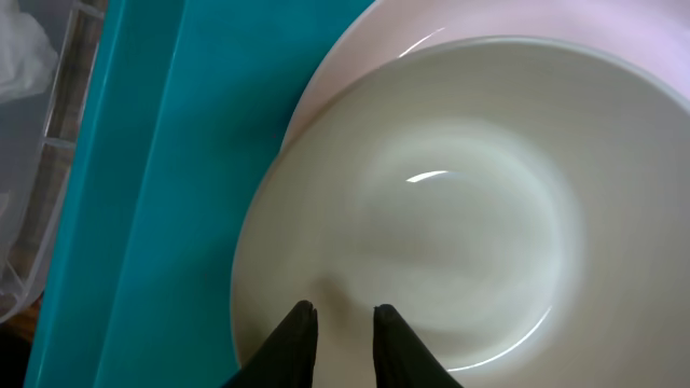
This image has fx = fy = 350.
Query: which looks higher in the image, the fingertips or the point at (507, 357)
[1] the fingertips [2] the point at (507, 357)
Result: [1] the fingertips
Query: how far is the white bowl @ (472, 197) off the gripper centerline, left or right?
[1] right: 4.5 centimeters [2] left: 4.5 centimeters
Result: [1] right: 4.5 centimeters
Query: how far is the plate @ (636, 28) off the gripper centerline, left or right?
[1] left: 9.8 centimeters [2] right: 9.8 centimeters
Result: [2] right: 9.8 centimeters
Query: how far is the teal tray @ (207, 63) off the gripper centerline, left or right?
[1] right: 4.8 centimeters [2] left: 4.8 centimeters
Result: [2] left: 4.8 centimeters
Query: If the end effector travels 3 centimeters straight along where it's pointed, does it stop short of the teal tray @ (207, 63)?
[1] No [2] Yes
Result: [2] Yes
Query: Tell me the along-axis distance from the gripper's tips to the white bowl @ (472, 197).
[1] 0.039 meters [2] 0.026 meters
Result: [1] 0.039 meters
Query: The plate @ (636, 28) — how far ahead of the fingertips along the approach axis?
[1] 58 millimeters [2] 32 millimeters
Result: [1] 58 millimeters
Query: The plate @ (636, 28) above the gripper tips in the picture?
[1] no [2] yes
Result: [2] yes
